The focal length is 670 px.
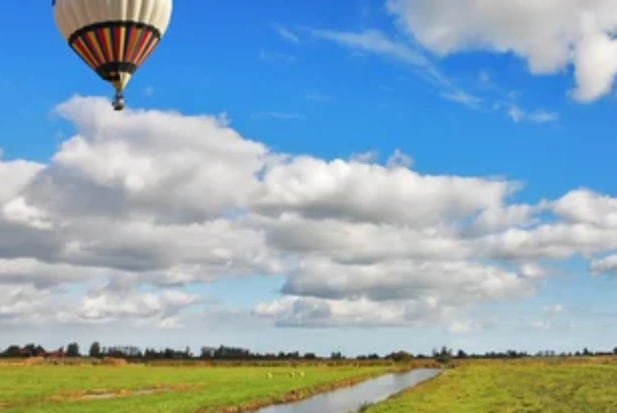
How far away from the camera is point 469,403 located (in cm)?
5493

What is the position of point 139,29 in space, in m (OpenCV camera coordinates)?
(-7.72, -8.18, 31.23)

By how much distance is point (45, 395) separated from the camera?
64.5 metres

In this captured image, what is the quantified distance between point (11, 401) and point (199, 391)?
2028cm

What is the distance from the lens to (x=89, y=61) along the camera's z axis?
107 ft

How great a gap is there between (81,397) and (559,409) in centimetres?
4242

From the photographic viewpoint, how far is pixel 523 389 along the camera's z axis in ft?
223

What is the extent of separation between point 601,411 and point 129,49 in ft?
123

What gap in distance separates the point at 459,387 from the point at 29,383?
4936 cm

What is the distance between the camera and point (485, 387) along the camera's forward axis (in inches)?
2914

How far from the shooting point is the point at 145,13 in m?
31.1

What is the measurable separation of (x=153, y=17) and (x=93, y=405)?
36.1 meters

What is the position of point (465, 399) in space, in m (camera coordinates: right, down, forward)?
(13.91, 16.94, 59.24)

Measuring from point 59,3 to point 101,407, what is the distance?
34.1 metres

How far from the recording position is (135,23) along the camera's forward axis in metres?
31.0

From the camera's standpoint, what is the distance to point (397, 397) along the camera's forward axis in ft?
216

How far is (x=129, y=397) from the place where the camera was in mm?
65025

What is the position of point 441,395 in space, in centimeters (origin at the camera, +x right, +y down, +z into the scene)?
(1303, 1830, 6551)
